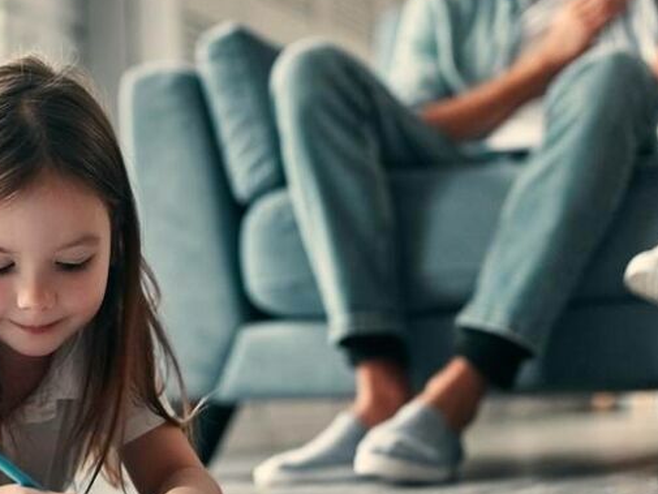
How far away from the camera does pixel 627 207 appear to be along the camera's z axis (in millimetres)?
1931

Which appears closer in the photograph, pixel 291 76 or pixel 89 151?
pixel 89 151

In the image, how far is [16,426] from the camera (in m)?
1.17

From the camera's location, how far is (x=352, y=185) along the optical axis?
1972 mm

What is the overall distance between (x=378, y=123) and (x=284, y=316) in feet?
1.02

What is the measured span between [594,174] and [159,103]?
0.70 m

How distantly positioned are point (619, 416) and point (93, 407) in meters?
4.41

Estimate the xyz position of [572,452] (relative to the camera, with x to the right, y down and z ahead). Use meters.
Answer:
(0.42, 0.36, 2.65)

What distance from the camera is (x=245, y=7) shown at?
3.72 metres

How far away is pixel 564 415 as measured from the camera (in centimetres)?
555

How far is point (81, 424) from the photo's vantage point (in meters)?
1.18

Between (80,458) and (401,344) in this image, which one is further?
(401,344)

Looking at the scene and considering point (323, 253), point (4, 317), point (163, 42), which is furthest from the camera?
point (163, 42)

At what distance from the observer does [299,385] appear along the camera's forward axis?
2100 mm

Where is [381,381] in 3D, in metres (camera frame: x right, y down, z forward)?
(0.07, 0.18, 1.96)

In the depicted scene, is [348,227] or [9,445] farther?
[348,227]

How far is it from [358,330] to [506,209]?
0.80 feet

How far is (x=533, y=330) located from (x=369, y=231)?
0.90ft

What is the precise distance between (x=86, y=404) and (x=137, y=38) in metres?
2.27

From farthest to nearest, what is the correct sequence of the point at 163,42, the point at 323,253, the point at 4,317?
1. the point at 163,42
2. the point at 323,253
3. the point at 4,317

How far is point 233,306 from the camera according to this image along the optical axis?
2.17 meters

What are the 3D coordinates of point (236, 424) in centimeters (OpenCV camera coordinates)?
(-22, 43, 359)

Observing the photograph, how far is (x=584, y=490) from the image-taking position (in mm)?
1661
